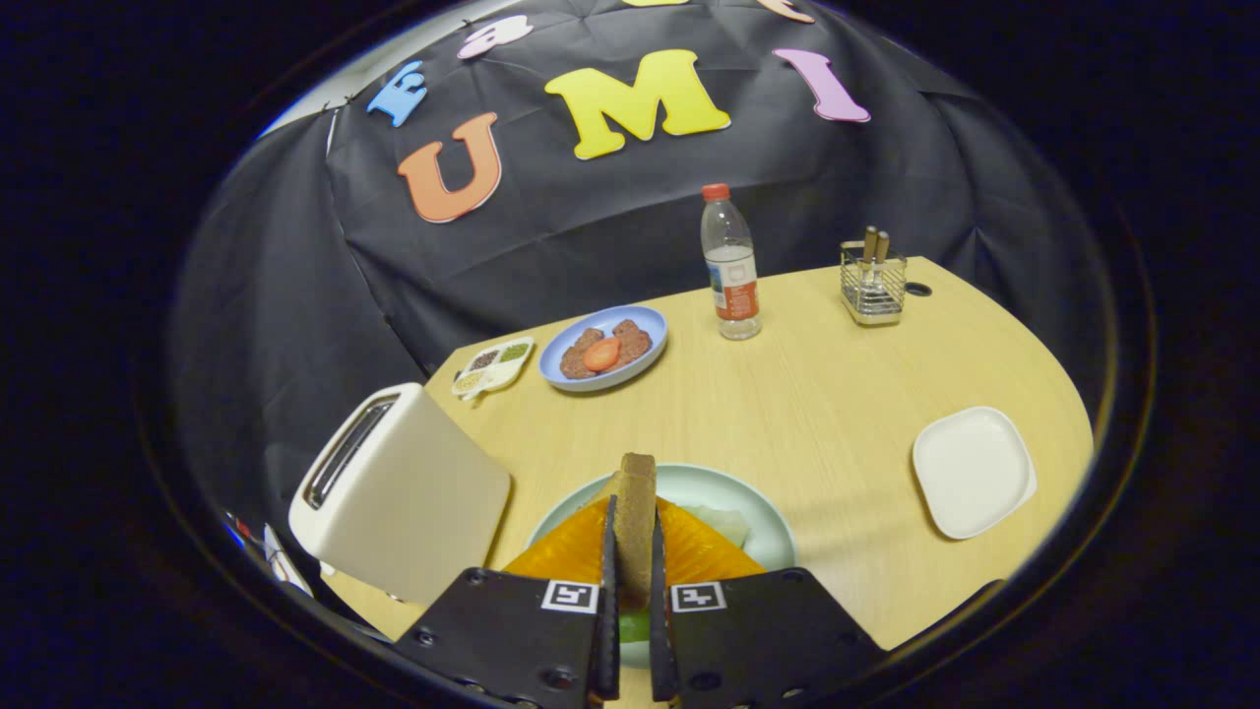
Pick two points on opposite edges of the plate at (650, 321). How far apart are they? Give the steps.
True size ≈ 21.3 cm
Edge pixels: (543, 373), (666, 324)
Apparent size = √((666 − 543)² + (373 − 324)²) = 132 px
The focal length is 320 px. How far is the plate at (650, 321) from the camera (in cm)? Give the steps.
Distance = focal length × true size ÷ apparent size = 320 × 21.3 ÷ 132 = 51.6 cm
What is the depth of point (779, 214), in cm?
60.0
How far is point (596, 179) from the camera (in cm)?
60.1
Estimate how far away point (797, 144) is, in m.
0.478
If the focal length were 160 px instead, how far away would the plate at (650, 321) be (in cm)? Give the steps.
Distance = focal length × true size ÷ apparent size = 160 × 21.3 ÷ 132 = 25.8 cm
